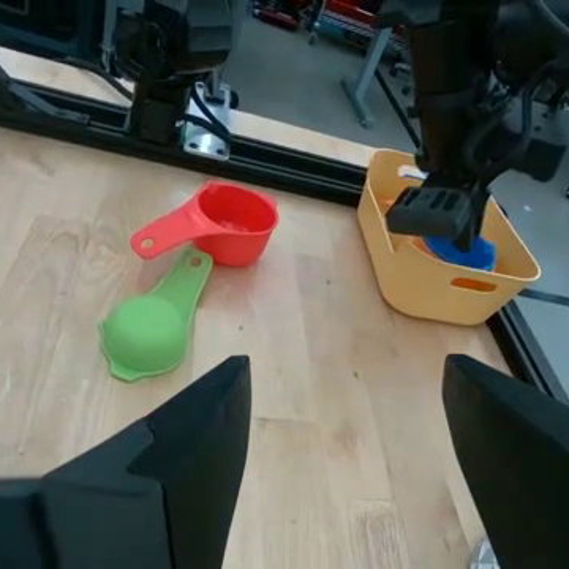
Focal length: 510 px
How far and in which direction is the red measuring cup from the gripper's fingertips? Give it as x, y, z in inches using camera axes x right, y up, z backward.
(-3.3, 3.0, -12.4)
